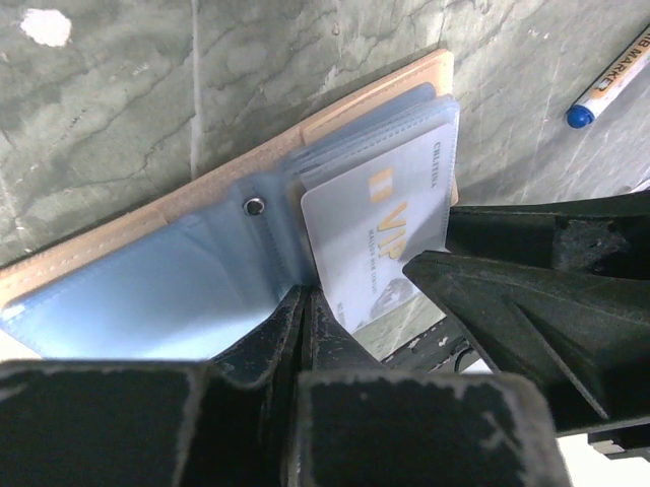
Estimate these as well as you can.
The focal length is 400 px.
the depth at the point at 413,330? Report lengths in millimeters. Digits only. 256
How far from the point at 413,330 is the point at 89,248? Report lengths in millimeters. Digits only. 202
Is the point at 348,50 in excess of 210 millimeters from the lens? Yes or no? no
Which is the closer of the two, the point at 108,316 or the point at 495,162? point at 108,316
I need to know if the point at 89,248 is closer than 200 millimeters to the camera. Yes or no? yes
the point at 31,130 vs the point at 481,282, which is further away point at 481,282
